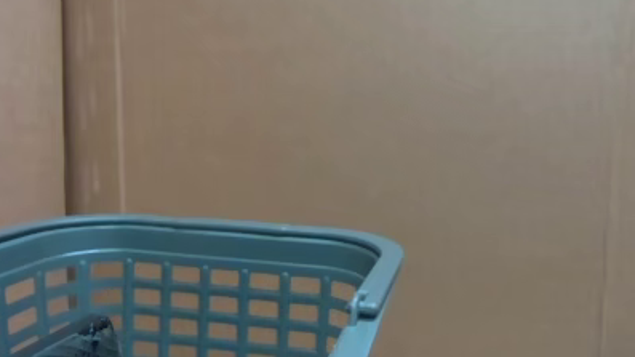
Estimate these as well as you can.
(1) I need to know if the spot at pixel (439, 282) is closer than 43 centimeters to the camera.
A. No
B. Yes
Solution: A
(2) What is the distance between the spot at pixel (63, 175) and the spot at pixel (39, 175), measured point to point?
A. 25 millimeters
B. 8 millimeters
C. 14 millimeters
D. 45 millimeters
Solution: D
